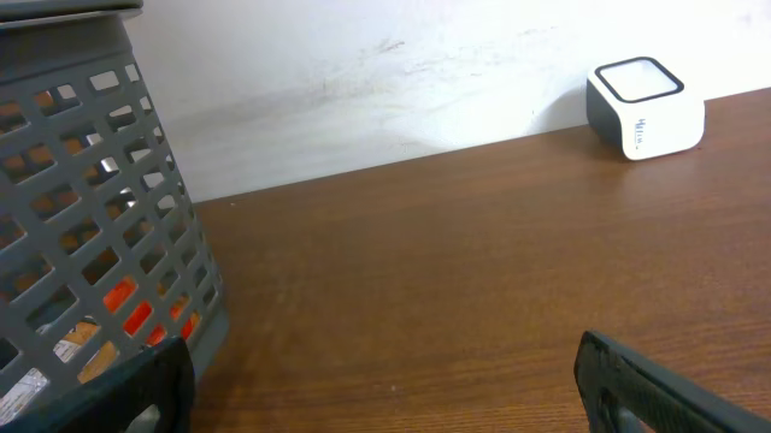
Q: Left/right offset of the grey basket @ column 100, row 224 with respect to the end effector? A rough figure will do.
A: left: 178 millimeters
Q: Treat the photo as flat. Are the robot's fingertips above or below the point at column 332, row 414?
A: above
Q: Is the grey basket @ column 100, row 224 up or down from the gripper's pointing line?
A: down
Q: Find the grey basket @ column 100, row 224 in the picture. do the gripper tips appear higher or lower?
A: lower
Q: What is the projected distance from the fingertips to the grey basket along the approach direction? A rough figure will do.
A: 144 millimeters
